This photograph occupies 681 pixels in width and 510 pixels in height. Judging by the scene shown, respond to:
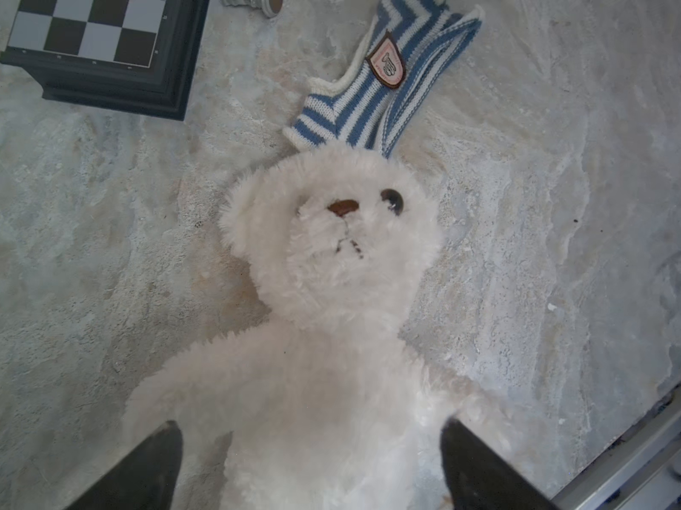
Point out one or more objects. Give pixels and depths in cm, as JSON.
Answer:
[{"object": "table", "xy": [47, 264], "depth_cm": 20.7}, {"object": "bear", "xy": [326, 353], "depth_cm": 15.4}]

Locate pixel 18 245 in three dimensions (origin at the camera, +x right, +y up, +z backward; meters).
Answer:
(-0.265, 0.008, -0.207)

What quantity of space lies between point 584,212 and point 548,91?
0.11 metres

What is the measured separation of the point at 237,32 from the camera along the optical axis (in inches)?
10.47

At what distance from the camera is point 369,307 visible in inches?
6.34

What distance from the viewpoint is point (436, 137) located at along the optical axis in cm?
27.2

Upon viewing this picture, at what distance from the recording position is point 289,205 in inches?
6.96

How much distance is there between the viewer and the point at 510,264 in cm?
25.9

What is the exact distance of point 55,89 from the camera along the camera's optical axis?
0.23 metres

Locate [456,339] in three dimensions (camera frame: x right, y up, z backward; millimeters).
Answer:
(93, -66, -241)

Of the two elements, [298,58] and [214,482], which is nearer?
[214,482]

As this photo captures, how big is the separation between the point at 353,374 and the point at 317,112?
19.1 cm

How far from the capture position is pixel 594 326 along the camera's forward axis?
0.26m

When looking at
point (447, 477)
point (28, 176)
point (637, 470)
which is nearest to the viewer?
point (447, 477)

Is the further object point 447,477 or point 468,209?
point 468,209

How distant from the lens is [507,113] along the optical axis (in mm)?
285

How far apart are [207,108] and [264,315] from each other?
179mm

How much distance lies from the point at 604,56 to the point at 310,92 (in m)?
0.28
